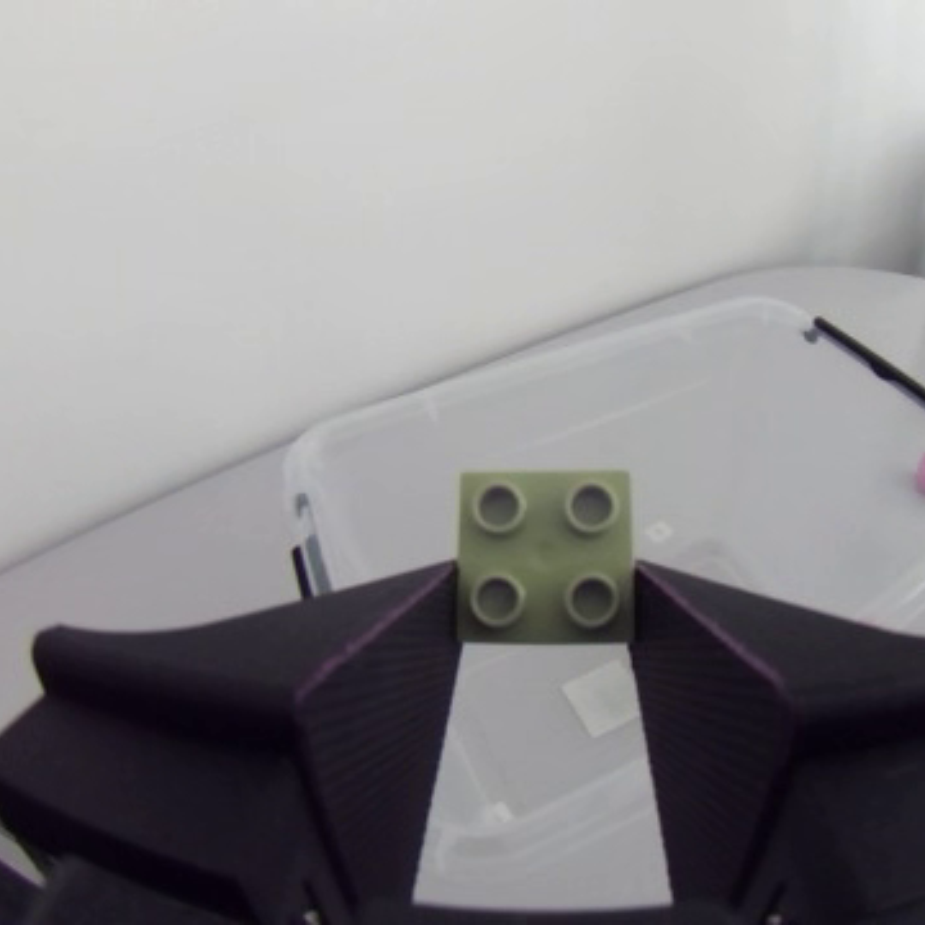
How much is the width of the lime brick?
3.0 centimetres
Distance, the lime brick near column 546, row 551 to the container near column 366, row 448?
16.7 centimetres
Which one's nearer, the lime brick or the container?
the lime brick
